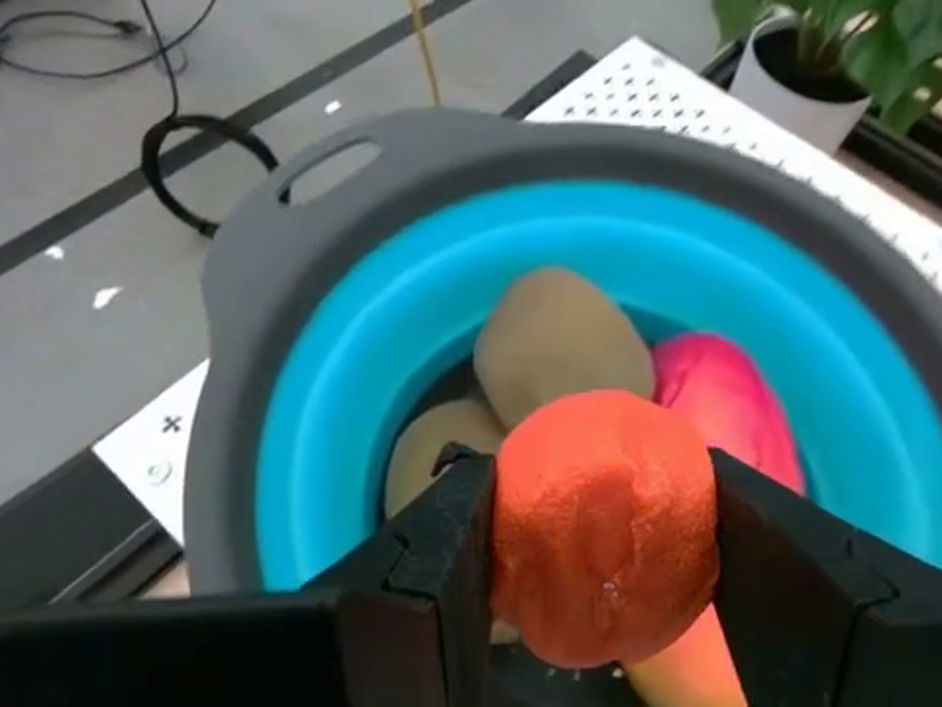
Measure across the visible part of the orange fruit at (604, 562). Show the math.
Real span ≈ 3.9 cm
Endpoints: (604, 391), (604, 662)
Apparent span = 662 - 391 = 271 px
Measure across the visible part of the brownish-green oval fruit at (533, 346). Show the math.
Real span ≈ 4.6 cm
Endpoints: (474, 359), (631, 325)
Apparent span = √((631 - 474)² + (359 - 325)²) = 161 px
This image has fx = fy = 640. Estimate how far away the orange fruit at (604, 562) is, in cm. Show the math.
Depth = focal length × real span / apparent span = 640 × 3.9 / 271 = 9.2 cm
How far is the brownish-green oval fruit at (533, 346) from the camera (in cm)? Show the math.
Depth = focal length × real span / apparent span = 640 × 4.6 / 161 = 18.3 cm
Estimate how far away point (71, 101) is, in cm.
156.1
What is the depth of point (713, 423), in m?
0.178
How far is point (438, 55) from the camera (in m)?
1.762
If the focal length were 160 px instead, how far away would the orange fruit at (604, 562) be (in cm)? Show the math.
Depth = focal length × real span / apparent span = 160 × 3.9 / 271 = 2.3 cm
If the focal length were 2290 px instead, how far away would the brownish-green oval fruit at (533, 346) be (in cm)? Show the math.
Depth = focal length × real span / apparent span = 2290 × 4.6 / 161 = 65.4 cm
